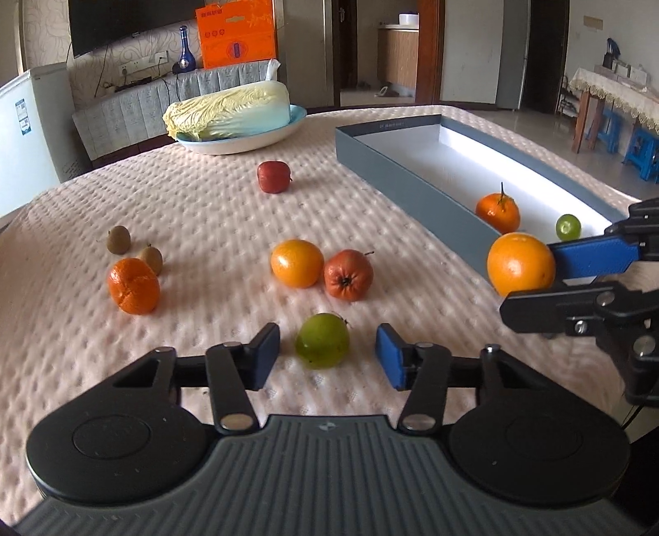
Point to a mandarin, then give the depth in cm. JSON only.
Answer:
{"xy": [133, 285], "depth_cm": 16.7}

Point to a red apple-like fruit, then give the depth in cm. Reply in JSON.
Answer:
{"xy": [348, 274], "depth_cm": 17.9}

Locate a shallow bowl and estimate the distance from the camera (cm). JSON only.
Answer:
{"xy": [247, 142], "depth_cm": 37.0}

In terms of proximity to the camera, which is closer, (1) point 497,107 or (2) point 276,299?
(2) point 276,299

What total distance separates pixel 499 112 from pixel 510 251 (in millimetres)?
3528

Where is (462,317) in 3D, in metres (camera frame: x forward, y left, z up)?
(0.178, -0.084, -0.037)

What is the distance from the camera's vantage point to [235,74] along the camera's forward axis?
1.395m

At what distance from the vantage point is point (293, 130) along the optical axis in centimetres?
40.5

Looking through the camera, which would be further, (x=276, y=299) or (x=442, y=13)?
(x=442, y=13)

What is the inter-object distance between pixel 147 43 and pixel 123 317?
211.0 centimetres

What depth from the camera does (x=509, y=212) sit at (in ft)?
0.690

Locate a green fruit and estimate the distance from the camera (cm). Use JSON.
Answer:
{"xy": [322, 345], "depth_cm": 14.5}

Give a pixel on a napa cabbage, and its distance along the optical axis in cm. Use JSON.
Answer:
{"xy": [231, 109], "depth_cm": 38.4}

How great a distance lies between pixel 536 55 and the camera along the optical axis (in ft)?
8.301

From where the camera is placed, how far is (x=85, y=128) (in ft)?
3.960

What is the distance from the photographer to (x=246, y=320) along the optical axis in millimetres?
182

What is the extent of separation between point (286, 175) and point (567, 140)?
3243mm

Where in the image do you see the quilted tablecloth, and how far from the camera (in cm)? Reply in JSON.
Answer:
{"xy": [206, 206], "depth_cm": 29.1}

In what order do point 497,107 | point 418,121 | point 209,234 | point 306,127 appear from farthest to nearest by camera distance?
point 497,107 > point 306,127 > point 418,121 > point 209,234

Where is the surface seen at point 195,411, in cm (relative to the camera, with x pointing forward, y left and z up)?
(13.5, 6.9, -7.9)

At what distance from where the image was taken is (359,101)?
2.582 m

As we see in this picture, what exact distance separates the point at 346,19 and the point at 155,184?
3.483m

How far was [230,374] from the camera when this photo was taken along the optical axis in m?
0.082
